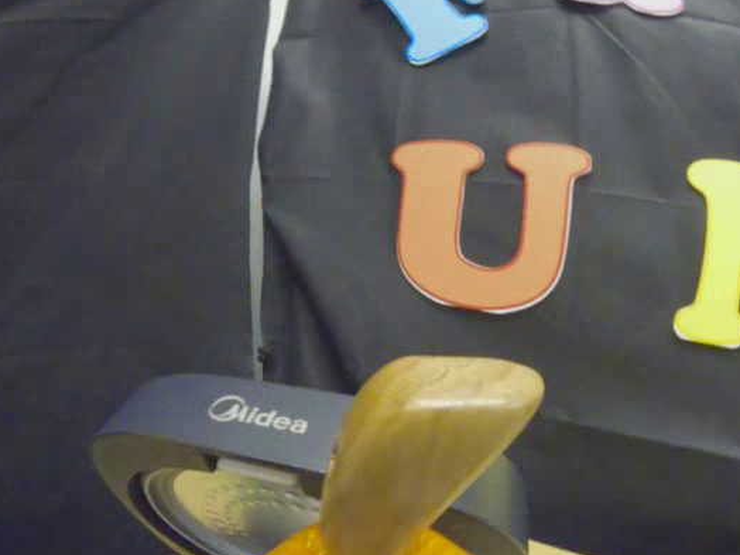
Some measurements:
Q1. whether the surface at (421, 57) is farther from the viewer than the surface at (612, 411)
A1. yes

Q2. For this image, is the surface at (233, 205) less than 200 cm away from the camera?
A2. yes

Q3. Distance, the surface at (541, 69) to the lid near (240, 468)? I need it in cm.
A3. 77.6

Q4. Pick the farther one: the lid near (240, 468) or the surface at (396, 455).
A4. lid near (240, 468)

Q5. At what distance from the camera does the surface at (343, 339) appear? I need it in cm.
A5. 78.7

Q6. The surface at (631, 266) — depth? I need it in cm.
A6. 58.4

